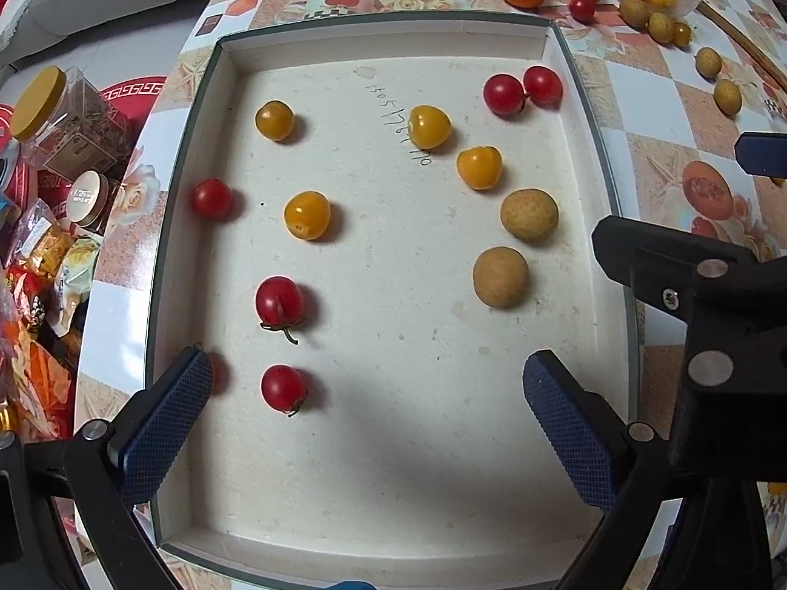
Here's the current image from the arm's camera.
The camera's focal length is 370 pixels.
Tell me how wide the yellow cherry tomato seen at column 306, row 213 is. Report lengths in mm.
Roughly 22mm.

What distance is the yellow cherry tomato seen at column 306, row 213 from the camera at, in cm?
Roughly 16.8cm.

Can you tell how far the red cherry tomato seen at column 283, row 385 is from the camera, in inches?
Roughly 5.8in.

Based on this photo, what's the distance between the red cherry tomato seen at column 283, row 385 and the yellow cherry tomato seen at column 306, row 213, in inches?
Roughly 3.0in.

